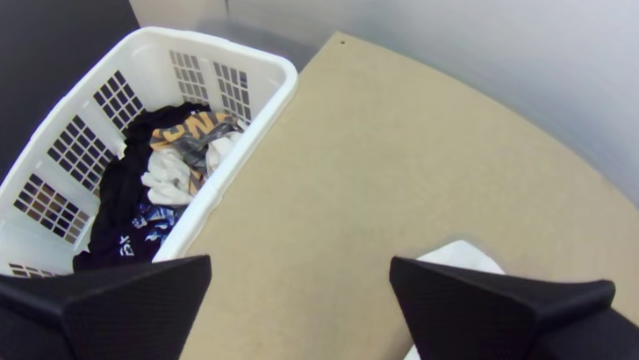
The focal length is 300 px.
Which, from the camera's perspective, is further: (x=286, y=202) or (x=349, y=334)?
(x=286, y=202)

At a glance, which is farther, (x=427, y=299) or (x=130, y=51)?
(x=130, y=51)

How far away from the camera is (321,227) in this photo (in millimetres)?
326

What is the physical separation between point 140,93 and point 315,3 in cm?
44.0

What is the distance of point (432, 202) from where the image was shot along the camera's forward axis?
0.346m

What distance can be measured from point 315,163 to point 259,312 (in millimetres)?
182

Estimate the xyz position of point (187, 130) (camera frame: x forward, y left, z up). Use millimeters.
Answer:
(571, 268, 103)

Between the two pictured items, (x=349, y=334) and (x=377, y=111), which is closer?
(x=349, y=334)

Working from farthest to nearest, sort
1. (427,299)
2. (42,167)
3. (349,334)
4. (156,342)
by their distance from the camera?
1. (42,167)
2. (349,334)
3. (427,299)
4. (156,342)

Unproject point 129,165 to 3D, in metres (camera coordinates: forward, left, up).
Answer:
(0.548, 0.399, 0.033)

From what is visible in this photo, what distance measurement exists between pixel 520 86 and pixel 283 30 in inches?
22.80

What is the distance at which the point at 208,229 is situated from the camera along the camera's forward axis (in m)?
0.318

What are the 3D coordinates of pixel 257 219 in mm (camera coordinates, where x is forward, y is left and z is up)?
(327, 68, -44)

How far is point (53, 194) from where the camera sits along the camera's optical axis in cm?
43.2

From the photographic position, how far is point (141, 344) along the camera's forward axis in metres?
0.056

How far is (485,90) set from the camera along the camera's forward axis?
55.8 cm

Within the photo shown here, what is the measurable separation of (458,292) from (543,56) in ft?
1.927

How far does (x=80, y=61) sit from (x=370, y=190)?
3.750 ft

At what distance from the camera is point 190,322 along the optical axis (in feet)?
0.279

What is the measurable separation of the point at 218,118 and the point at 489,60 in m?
0.554

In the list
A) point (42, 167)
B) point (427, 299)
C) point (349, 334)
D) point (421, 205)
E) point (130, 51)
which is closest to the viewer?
point (427, 299)

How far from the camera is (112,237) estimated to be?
0.485 meters

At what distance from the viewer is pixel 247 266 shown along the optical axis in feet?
0.990
